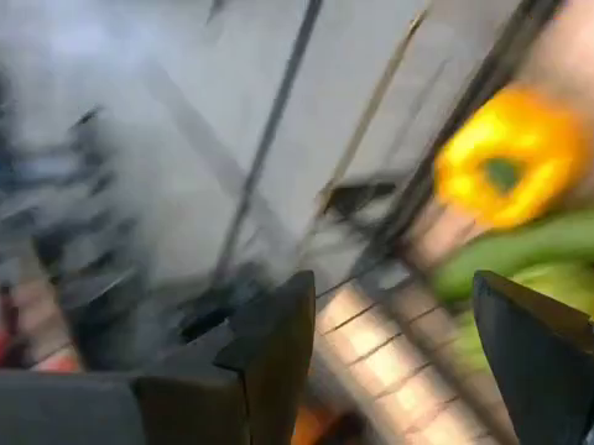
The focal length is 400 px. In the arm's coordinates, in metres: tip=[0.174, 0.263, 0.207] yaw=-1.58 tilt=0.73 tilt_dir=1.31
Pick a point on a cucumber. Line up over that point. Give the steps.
Cucumber: at (553, 241)
Spot straight below the gripper: (563, 219)
Gap right in the picture ~ -0.003 m
Gap up in the picture ~ -0.013 m
Picture right, in the arm's axes = (cos(yaw), sin(yaw)) = (cos(-1.58), sin(-1.58)) = (-0.009, -1.000)
Picture up, in the arm's axes = (-sin(yaw), cos(yaw)) = (1.000, -0.009)
Move = gap right * picture right + gap up * picture up = -0.003 * (-0.009, -1.000) + (-0.013) * (1.000, -0.009) = (-0.013, 0.003) m
Target = tip + move = (0.174, 0.263) + (-0.013, 0.003) = (0.161, 0.266) m
Distance to move = sqrt((-0.013)**2 + 0.003**2) = 0.013 m
Lined up before moving (within 0.02 m)? 0.013 < 0.02, so yes
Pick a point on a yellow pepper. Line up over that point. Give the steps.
Yellow pepper: at (510, 153)
Spot straight below the gripper: (563, 219)
Gap right in the picture ~ -0.024 m
Gap up in the picture ~ 0.038 m
Picture right, in the arm's axes = (cos(yaw), sin(yaw)) = (cos(-1.58), sin(-1.58)) = (-0.009, -1.000)
Picture up, in the arm's axes = (-sin(yaw), cos(yaw)) = (1.000, -0.009)
Move = gap right * picture right + gap up * picture up = -0.024 * (-0.009, -1.000) + 0.038 * (1.000, -0.009) = (0.038, 0.024) m
Target = tip + move = (0.174, 0.263) + (0.038, 0.024) = (0.212, 0.287) m
Distance to move = sqrt(0.038**2 + 0.024**2) = 0.045 m
Lined up before moving (within 0.02 m)? 0.045 >= 0.02, so no
